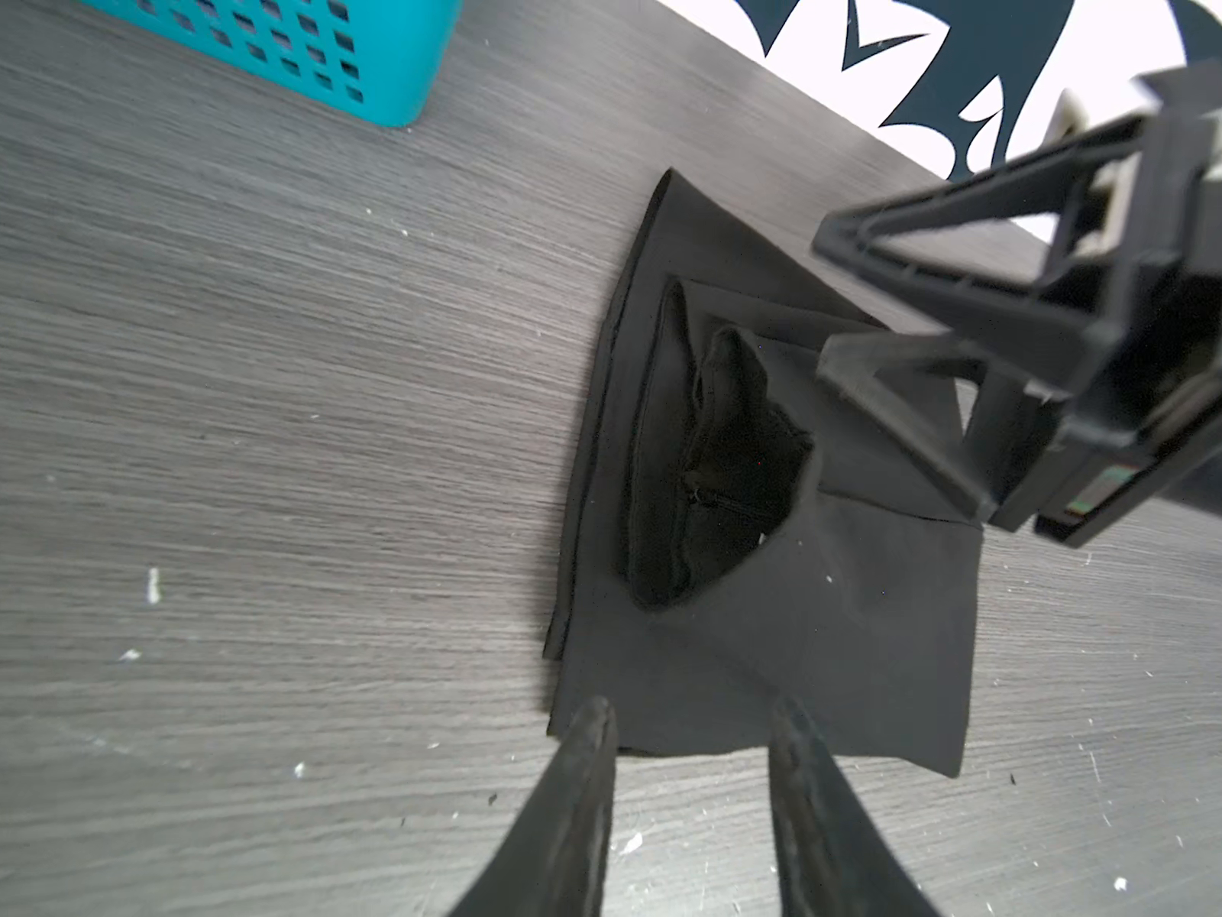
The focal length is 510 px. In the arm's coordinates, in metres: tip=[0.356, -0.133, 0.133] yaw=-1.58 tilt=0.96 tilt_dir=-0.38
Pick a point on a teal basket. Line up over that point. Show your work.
Teal basket: at (379, 70)
Where the gripper would land: (534, 704)
Gap right in the picture ≈ -0.091 m
Gap up in the picture ≈ 0.205 m
Picture right, in the arm's axes = (cos(yaw), sin(yaw)) = (cos(-1.58), sin(-1.58)) = (-0.009, -1.000)
Picture up, in the arm's axes = (-sin(yaw), cos(yaw)) = (1.000, -0.009)
Move = gap right * picture right + gap up * picture up = -0.091 * (-0.009, -1.000) + 0.205 * (1.000, -0.009) = (0.206, 0.089) m
Goal = tip + move = (0.356, -0.133) + (0.206, 0.089) = (0.562, -0.044) m
Distance to move = sqrt(0.206^2 + 0.089^2) = 0.224 m
Lined up before the move (within 0.02 m)? 0.224 >= 0.02, so no
